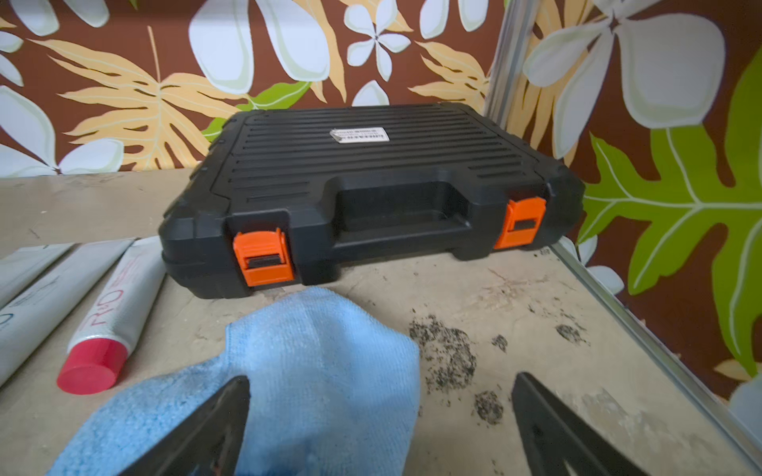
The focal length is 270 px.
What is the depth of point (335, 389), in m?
0.14
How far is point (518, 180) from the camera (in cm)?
23.7
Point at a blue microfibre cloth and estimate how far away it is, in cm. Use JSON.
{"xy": [329, 367], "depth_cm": 14.7}
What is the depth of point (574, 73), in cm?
33.4
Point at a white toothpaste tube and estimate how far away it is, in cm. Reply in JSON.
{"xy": [104, 339], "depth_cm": 17.4}
